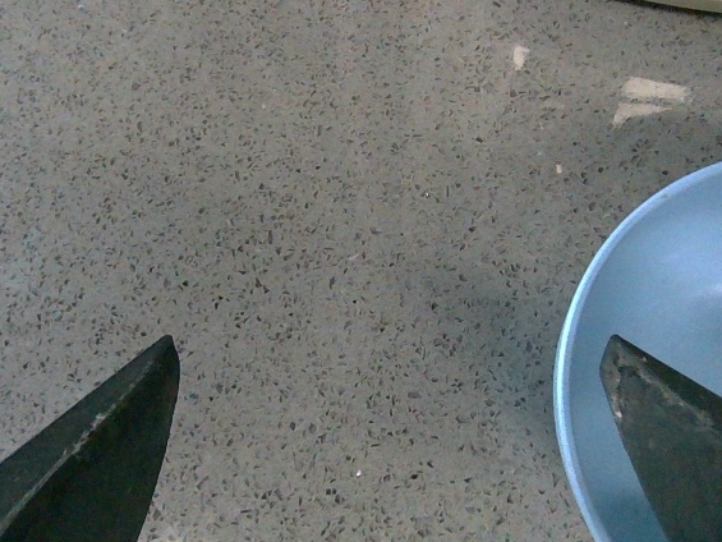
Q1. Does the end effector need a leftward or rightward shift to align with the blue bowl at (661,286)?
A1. right

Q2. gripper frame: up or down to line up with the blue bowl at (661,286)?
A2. down

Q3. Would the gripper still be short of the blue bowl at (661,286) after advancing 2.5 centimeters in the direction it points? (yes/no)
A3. yes

